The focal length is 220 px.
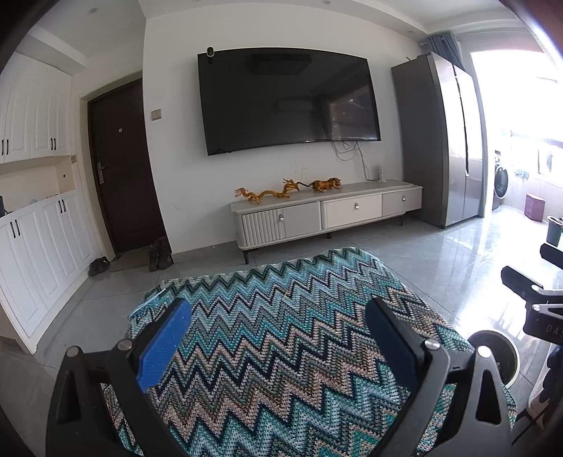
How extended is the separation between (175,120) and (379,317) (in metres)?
1.791

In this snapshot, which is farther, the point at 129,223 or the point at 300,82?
the point at 129,223

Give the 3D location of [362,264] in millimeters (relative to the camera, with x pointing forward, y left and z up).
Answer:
(506, -207, -67)

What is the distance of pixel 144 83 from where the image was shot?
1176 mm

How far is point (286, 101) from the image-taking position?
147.6 centimetres

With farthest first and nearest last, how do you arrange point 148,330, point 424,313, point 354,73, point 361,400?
point 354,73 → point 424,313 → point 361,400 → point 148,330

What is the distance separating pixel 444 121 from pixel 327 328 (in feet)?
6.700

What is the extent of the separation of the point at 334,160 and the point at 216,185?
103.3 centimetres

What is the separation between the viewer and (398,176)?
80.19 inches

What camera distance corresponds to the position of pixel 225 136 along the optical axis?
144.4cm

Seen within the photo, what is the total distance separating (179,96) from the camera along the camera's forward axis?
1296 mm

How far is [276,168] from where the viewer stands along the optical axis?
166.6 cm

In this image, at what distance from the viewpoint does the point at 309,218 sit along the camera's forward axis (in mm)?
1597

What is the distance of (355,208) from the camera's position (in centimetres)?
168.0

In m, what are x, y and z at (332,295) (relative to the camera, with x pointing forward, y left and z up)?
(0.419, -0.109, -0.118)

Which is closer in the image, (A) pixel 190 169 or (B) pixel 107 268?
(A) pixel 190 169

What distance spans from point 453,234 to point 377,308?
84.96 inches

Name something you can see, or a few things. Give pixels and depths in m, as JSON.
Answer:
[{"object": "zigzag-patterned blue cloth", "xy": [282, 334], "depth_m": 0.339}]
